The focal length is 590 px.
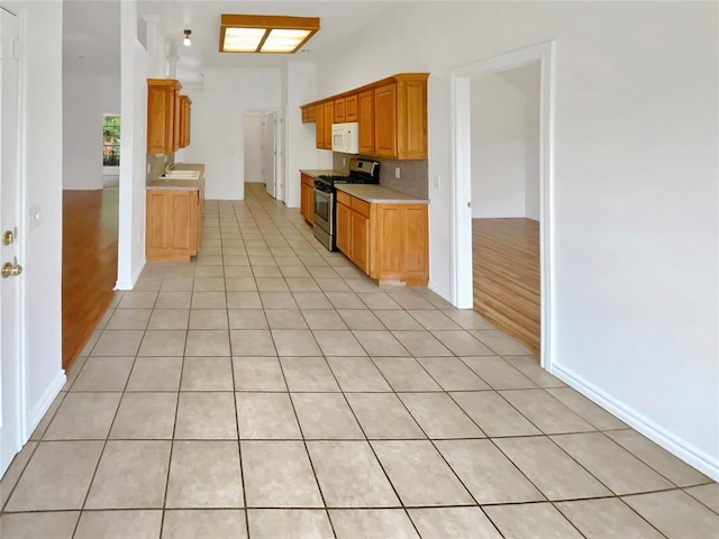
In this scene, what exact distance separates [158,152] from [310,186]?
10.5ft

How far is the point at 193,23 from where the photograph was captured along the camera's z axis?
741 centimetres

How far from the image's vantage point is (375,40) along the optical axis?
7.22 metres

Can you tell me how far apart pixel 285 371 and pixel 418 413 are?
93 centimetres

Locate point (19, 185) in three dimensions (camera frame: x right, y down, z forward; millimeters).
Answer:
(-1453, -358, 2531)

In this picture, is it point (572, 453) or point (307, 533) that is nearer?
point (307, 533)

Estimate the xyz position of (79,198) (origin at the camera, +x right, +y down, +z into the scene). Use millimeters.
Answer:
(-6015, -1531, 12703)

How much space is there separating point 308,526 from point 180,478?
0.60m

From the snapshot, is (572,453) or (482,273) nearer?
(572,453)

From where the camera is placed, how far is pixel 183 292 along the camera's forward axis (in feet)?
17.8

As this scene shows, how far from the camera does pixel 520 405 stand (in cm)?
314

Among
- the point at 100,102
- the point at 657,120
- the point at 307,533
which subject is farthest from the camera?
the point at 100,102

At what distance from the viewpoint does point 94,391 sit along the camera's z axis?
317cm

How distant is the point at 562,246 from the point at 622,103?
89 centimetres

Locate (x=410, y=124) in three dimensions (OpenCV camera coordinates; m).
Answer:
(0.48, -1.37, 5.59)

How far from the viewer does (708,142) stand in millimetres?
2377

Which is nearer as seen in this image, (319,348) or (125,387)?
(125,387)

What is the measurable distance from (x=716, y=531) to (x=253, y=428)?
1.91m

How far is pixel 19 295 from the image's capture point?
2.55m

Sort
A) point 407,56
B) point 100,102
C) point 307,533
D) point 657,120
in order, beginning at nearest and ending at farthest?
point 307,533
point 657,120
point 407,56
point 100,102

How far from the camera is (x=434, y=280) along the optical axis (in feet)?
18.5

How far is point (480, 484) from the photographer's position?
7.77 ft

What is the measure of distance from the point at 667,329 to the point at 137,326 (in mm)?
3481
